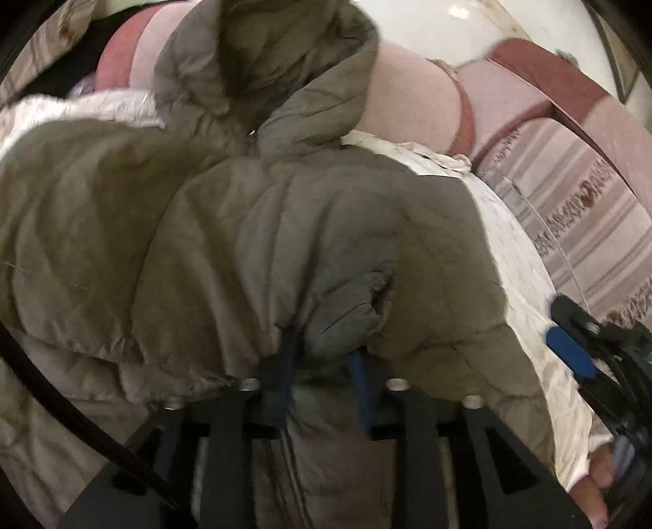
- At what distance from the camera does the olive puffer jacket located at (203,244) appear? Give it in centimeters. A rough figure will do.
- around 11 cm
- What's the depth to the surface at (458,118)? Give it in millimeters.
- around 428 mm
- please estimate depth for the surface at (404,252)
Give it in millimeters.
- around 180 mm
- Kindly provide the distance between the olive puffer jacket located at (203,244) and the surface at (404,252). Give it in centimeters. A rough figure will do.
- around 14 cm
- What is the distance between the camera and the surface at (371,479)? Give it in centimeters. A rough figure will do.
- around 11 cm
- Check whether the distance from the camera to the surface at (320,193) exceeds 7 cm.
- yes
